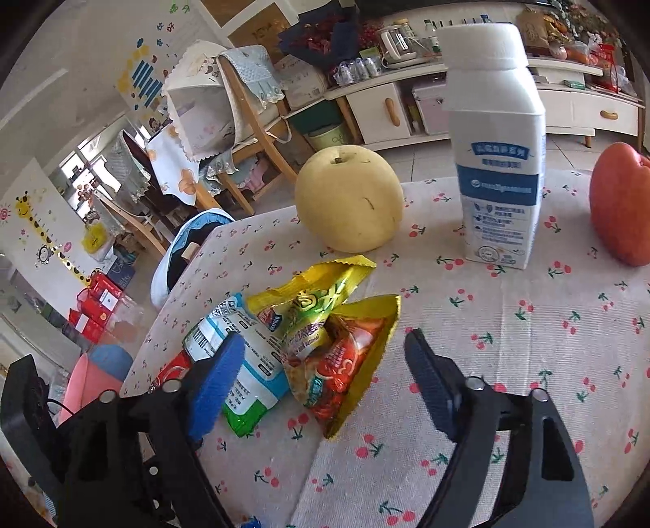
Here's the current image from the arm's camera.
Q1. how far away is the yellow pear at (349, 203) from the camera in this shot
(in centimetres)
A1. Depth: 15.3 centimetres.

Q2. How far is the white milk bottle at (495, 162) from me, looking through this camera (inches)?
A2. I'd estimate 3.3 inches.

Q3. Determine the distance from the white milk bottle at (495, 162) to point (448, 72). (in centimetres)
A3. 4.6 centimetres

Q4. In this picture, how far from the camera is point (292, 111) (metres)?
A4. Maybe 1.198 metres.

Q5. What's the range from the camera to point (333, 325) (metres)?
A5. Estimated at 0.112 metres.

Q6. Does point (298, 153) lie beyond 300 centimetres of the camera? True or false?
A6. false

